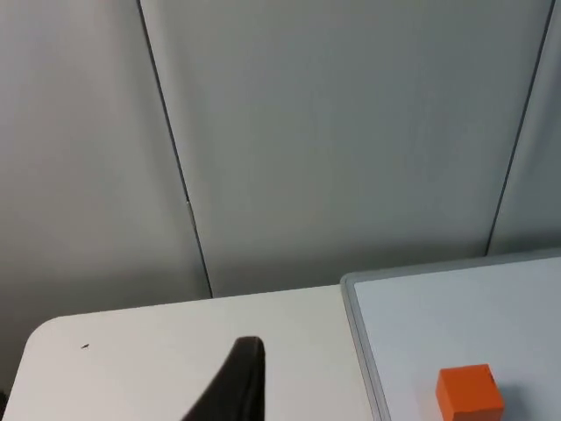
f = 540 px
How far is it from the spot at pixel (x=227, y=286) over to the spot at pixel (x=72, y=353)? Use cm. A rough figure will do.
22 centimetres.
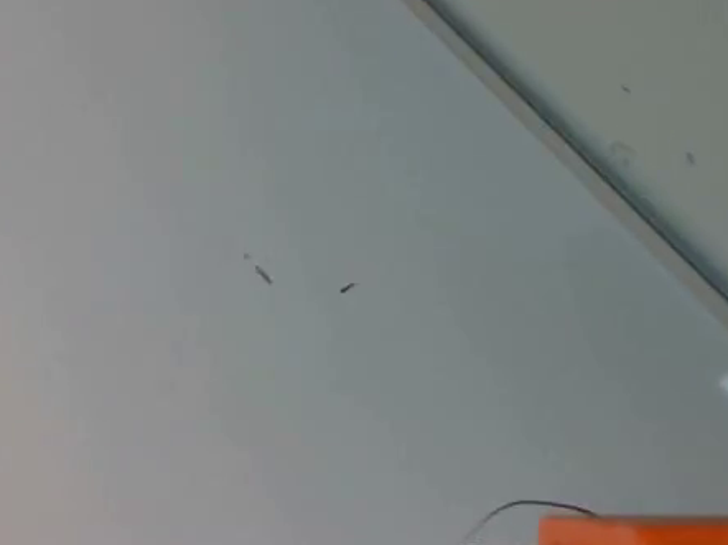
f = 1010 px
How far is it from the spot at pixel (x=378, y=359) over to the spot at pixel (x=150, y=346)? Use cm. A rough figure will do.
9 centimetres.
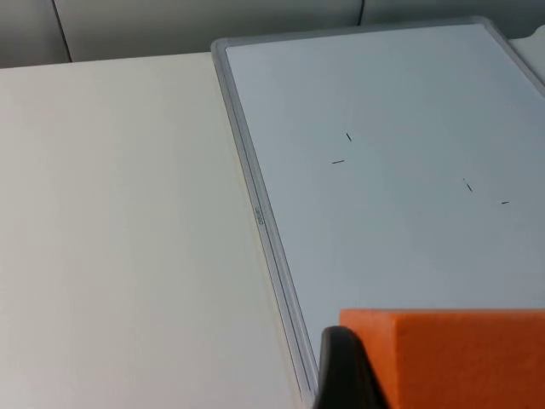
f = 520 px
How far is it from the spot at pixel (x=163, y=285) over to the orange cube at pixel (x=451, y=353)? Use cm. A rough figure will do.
39 centimetres.
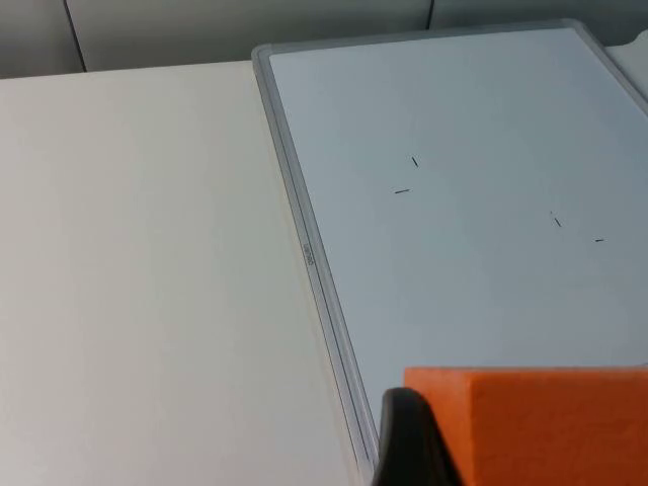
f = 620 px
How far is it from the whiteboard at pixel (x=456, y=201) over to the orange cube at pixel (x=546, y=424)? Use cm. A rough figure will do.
47 centimetres.
